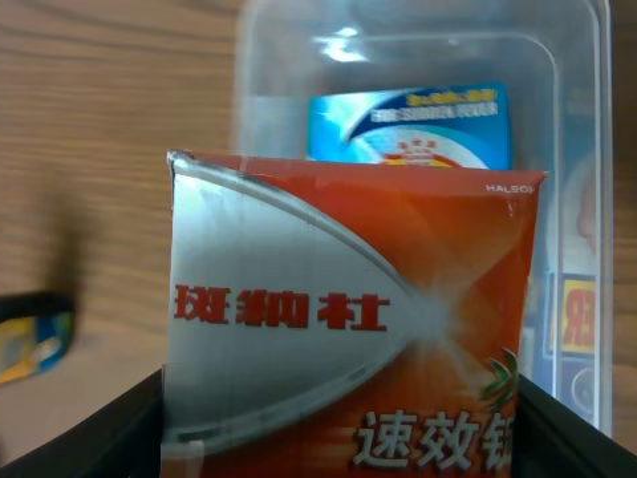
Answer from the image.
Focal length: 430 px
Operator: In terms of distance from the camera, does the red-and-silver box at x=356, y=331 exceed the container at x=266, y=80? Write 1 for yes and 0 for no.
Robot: 0
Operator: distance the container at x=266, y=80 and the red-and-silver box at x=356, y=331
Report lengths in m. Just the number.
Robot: 0.23
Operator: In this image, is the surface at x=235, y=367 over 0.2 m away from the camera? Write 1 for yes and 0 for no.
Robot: 0
